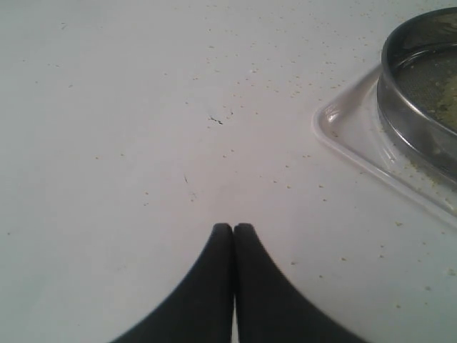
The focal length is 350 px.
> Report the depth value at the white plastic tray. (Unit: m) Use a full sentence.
The estimated depth of the white plastic tray from the camera is 0.31 meters.
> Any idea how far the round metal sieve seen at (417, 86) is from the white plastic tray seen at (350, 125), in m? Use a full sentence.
Measured point to point, the round metal sieve seen at (417, 86) and the white plastic tray seen at (350, 125) are 0.08 meters apart.
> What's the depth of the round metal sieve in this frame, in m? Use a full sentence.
The camera is separated from the round metal sieve by 0.32 meters.
